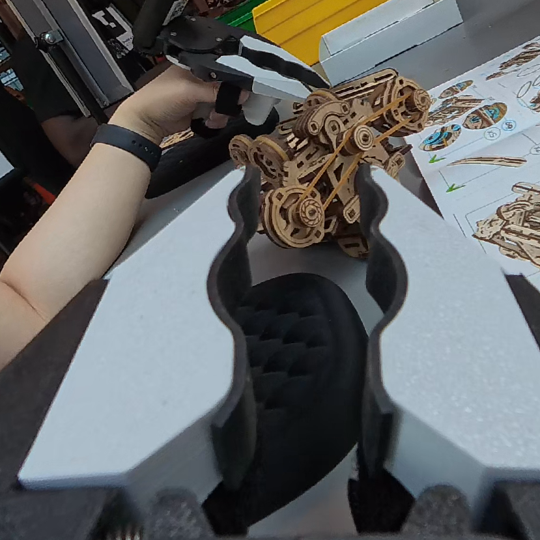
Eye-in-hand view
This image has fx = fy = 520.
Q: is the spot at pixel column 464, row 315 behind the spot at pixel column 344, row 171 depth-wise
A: nope
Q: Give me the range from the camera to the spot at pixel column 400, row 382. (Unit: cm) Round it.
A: 8 centimeters
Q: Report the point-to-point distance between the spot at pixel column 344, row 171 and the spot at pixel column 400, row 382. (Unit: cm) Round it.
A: 19 centimeters
